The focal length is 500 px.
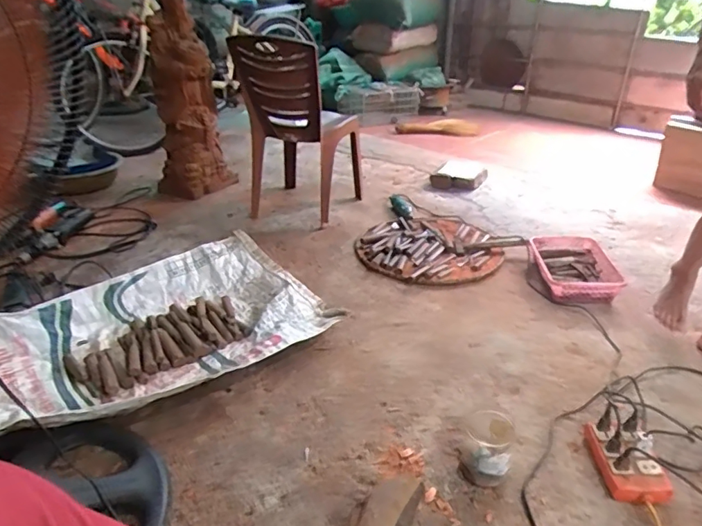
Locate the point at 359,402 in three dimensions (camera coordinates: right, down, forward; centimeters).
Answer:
(2.0, 30.0, 108.1)

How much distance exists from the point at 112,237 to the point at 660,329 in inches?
62.84

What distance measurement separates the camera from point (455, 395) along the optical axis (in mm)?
1095

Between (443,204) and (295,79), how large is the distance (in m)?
0.781

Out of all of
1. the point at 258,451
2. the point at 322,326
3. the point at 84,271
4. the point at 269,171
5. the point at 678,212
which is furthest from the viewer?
the point at 269,171

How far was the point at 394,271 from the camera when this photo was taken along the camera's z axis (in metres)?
1.557

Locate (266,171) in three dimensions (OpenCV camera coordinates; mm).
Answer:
(-369, -406, 2263)

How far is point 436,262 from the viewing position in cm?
158.3

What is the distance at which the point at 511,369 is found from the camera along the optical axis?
1.166 metres

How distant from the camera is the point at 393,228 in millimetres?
1775

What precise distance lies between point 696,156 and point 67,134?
2532 mm

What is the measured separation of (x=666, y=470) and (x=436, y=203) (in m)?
1.333

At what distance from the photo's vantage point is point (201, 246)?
4.624 feet

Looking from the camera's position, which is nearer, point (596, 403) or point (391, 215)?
point (596, 403)

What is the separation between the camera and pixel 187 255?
4.502ft

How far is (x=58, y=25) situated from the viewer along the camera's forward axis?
1738 millimetres

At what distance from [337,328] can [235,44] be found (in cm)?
86.2

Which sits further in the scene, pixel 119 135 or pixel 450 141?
pixel 450 141

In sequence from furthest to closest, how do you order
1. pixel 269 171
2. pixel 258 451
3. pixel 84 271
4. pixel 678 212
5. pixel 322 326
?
1. pixel 269 171
2. pixel 678 212
3. pixel 84 271
4. pixel 322 326
5. pixel 258 451

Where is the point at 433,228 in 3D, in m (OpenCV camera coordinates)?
(0.300, -0.126, 1.795)

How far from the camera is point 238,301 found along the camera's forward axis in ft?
4.466

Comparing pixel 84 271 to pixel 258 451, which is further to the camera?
pixel 84 271

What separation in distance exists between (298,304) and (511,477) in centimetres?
66.6
